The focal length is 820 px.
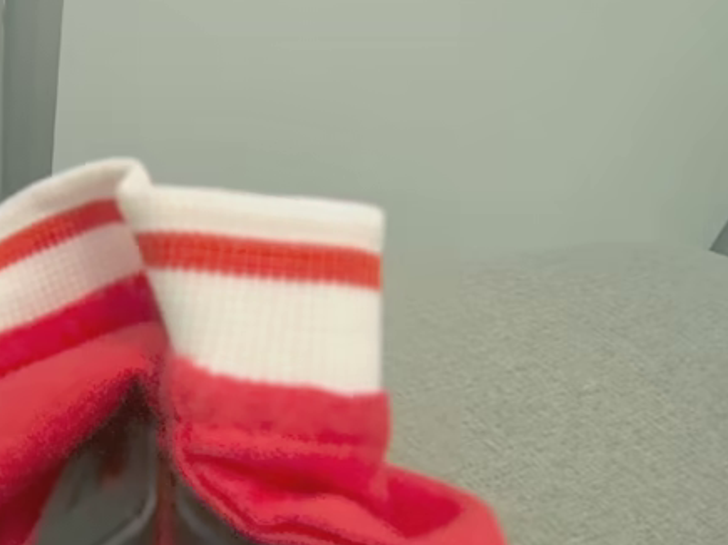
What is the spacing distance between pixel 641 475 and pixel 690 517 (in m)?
0.023

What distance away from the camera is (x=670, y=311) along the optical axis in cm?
51.4

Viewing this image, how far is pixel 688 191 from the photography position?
1125mm

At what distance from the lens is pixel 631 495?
34.3 centimetres

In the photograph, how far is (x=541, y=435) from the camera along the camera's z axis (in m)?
0.361

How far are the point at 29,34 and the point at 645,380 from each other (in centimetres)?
41.0

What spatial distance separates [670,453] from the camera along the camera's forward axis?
1.237 feet

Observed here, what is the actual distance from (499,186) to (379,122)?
19.8cm

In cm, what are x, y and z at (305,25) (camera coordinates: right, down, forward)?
(-4.6, -18.6, 64.7)

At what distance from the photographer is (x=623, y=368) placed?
17.04 inches

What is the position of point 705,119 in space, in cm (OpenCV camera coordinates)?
(36.7, -16.7, 105.4)

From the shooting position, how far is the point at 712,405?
0.425m

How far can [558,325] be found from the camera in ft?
1.506

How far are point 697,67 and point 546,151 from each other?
0.195 m

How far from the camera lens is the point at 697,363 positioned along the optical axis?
463 mm

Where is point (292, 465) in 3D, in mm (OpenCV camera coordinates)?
(-6, 18, 77)

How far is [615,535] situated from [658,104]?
745mm
